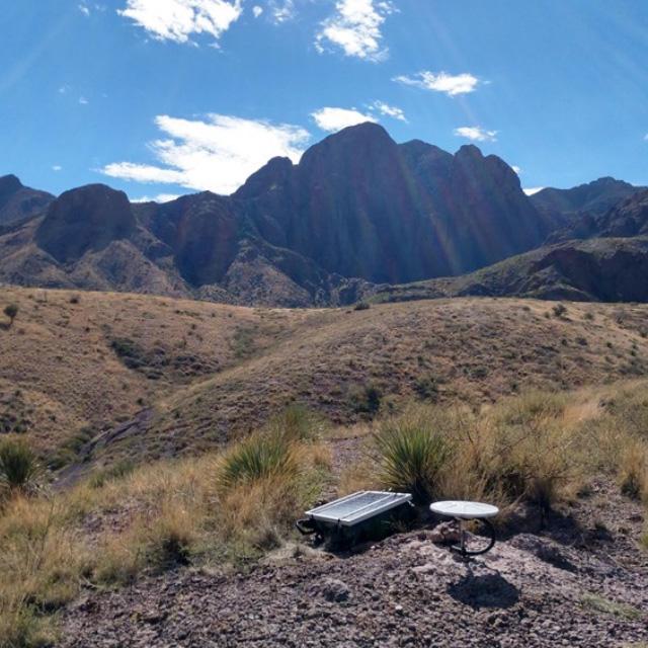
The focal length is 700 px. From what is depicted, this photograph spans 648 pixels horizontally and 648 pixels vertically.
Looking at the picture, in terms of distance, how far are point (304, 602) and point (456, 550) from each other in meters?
1.56

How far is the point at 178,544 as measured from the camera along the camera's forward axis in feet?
22.5

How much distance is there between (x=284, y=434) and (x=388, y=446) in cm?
310

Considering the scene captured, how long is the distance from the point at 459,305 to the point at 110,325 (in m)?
23.1

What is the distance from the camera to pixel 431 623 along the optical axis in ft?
16.1

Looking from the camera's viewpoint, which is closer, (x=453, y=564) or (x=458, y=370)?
(x=453, y=564)

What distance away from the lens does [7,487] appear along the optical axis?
1067 centimetres

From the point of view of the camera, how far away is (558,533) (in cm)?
712

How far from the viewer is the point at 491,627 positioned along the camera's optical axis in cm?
486

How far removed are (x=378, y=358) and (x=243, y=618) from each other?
29221 millimetres

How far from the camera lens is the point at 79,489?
38.9 feet

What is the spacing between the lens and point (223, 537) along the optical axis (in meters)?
7.09

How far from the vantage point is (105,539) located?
25.1 ft

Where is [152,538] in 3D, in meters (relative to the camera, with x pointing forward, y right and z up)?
(6.92, -1.69, -2.11)

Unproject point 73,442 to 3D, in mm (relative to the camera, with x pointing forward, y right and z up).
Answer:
(30328, -10824, -5139)

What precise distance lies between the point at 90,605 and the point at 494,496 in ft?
13.7

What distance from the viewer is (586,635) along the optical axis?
4734mm

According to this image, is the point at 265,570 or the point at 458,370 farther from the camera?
the point at 458,370

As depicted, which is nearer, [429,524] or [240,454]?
[429,524]

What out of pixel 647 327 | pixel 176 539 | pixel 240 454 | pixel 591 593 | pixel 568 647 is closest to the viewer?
pixel 568 647

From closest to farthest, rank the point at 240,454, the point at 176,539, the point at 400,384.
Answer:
the point at 176,539
the point at 240,454
the point at 400,384

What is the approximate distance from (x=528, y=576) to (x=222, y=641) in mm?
2532

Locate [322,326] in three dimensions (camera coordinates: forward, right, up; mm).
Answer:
(49938, -108, -180)
